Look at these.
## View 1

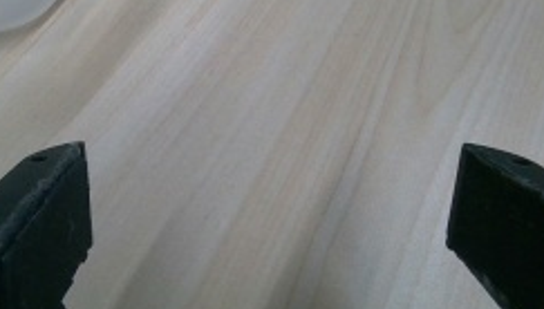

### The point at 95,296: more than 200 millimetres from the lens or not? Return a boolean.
False

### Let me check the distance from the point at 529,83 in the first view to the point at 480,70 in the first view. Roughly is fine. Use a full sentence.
As the crow flies, the point at 529,83 in the first view to the point at 480,70 in the first view is 18 millimetres.

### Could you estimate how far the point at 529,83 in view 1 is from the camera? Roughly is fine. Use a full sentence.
The point at 529,83 in view 1 lies at roughly 175 millimetres from the camera.

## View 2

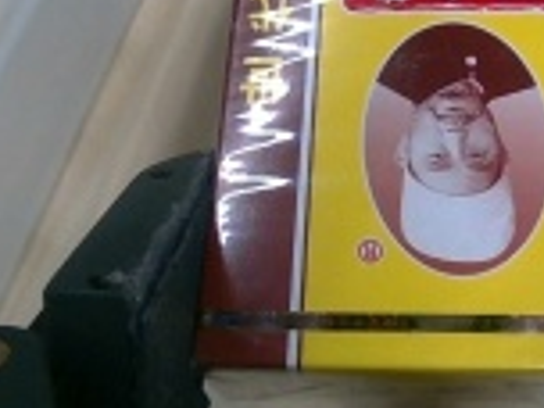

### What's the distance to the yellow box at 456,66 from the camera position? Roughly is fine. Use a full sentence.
The yellow box at 456,66 lies at roughly 83 millimetres from the camera.

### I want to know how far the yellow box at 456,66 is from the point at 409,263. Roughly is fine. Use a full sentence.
The distance separating the yellow box at 456,66 and the point at 409,263 is roughly 23 millimetres.

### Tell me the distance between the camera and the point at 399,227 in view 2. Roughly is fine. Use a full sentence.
The estimated depth of the point at 399,227 in view 2 from the camera is 77 millimetres.

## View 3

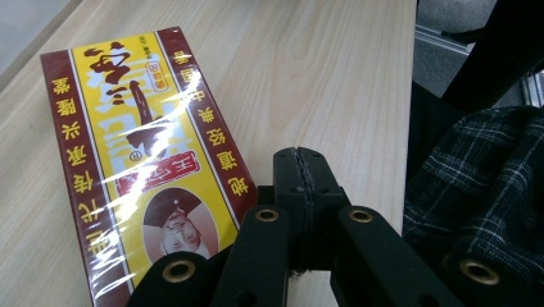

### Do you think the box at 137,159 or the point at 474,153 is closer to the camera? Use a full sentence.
Out of the box at 137,159 and the point at 474,153, closest to the camera is the box at 137,159.

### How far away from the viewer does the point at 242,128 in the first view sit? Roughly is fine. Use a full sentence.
In camera coordinates, the point at 242,128 in the first view has a depth of 149 millimetres.

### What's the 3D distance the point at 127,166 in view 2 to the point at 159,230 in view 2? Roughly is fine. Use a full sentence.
The distance of the point at 127,166 in view 2 from the point at 159,230 in view 2 is about 100 millimetres.

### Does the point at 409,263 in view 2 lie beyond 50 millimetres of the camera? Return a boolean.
True

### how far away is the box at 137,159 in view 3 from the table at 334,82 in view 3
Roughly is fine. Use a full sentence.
The table at 334,82 in view 3 and the box at 137,159 in view 3 sit about 112 millimetres from each other.

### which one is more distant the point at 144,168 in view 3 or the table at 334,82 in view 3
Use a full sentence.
Between the point at 144,168 in view 3 and the table at 334,82 in view 3, the greater distance from the camera belongs to the table at 334,82 in view 3.

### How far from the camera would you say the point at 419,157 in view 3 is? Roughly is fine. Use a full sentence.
The camera's distance to the point at 419,157 in view 3 comes out to 224 millimetres.

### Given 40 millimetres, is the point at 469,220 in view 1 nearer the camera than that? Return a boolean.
False

